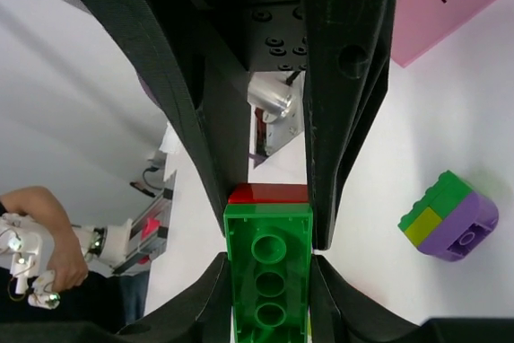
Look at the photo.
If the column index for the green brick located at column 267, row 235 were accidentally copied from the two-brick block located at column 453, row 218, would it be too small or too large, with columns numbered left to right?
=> too large
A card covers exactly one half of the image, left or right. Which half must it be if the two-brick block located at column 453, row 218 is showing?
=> left
